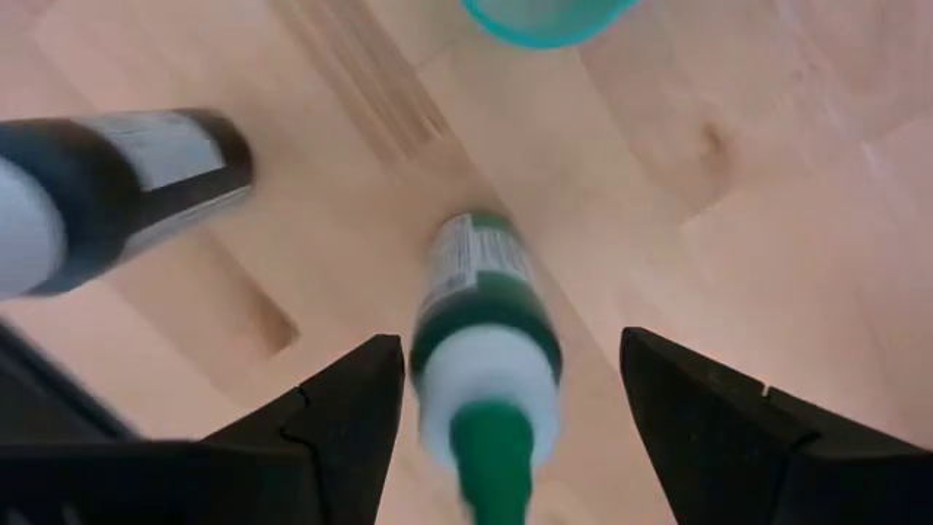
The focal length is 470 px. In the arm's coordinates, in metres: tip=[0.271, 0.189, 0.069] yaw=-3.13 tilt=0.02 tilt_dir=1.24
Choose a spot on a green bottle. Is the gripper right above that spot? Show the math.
Green bottle: pixel (486, 328)
Going straight down, the gripper lands at: (515, 343)
Gap right in the picture ~ -0.007 m
Gap up in the picture ~ 0.010 m
Picture right, in the arm's axes = (cos(yaw), sin(yaw)) = (cos(-3.13), sin(-3.13)) = (-1.000, -0.012)
Picture up, in the arm's axes = (-sin(yaw), cos(yaw)) = (0.012, -1.000)
Move = gap right * picture right + gap up * picture up = -0.007 * (-1.000, -0.012) + 0.010 * (0.012, -1.000) = (0.007, -0.010) m
Target = tip + move = (0.271, 0.189) + (0.007, -0.010) = (0.278, 0.179) m
Distance to move = sqrt(0.007**2 + (-0.010)**2) = 0.012 m
Lined up (within 0.02 m)? 0.012 < 0.02, so yes
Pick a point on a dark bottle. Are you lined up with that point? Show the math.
Dark bottle: pixel (126, 184)
Going straight down, the gripper lands at: (515, 343)
Gap right in the picture ~ -0.088 m
Gap up in the picture ~ 0.035 m
Picture right, in the arm's axes = (cos(yaw), sin(yaw)) = (cos(-3.13), sin(-3.13)) = (-1.000, -0.012)
Picture up, in the arm's axes = (-sin(yaw), cos(yaw)) = (0.012, -1.000)
Move = gap right * picture right + gap up * picture up = -0.088 * (-1.000, -0.012) + 0.035 * (0.012, -1.000) = (0.088, -0.034) m
Target = tip + move = (0.271, 0.189) + (0.088, -0.034) = (0.359, 0.155) m
Distance to move = sqrt(0.088**2 + (-0.034)**2) = 0.094 m
Lined up (within 0.02 m)? 0.094 >= 0.02, so no
